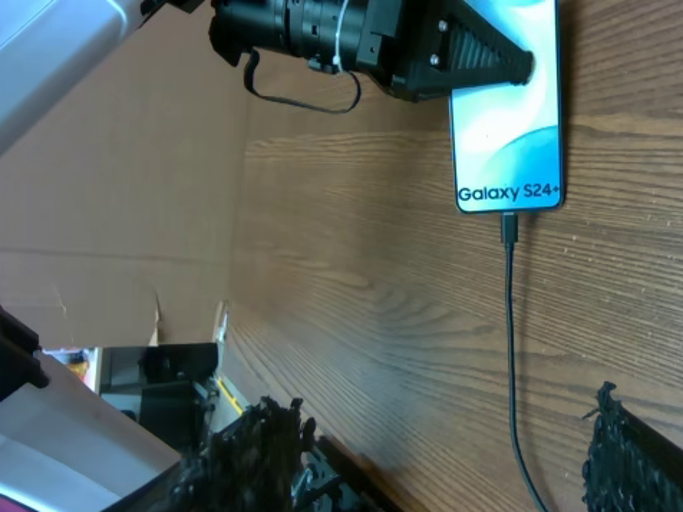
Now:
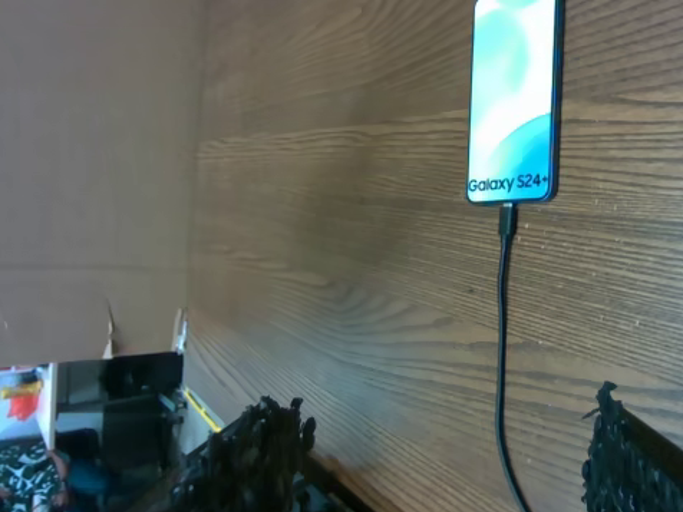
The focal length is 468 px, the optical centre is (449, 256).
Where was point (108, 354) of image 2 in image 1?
[154, 342]
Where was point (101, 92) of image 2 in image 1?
[158, 91]
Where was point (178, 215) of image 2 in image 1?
[224, 211]
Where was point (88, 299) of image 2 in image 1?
[138, 288]
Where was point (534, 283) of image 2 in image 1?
[579, 296]
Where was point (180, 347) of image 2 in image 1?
[219, 339]
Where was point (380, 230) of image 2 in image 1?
[423, 235]
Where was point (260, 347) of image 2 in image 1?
[298, 344]
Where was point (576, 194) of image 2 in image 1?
[626, 208]
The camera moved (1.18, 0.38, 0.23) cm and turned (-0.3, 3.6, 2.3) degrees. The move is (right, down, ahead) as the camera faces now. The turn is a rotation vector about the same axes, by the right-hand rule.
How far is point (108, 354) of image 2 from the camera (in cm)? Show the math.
Match in image 1: (154, 342)
Lens distortion: small
Corrected for the turn = (154, 342) rotated by (0.3, -3.6, -2.3) degrees = (115, 356)
Parallax in x = 115 − 108 = 7 px, too small to triangulate
Depth by eye ≈ 74.3 cm
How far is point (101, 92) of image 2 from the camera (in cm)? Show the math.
Match in image 1: (158, 91)
Lens distortion: small
Corrected for the turn = (158, 91) rotated by (0.3, -3.6, -2.3) degrees = (108, 94)
Parallax in x = 108 − 101 = 7 px, too small to triangulate
Depth by eye ≈ 70.3 cm
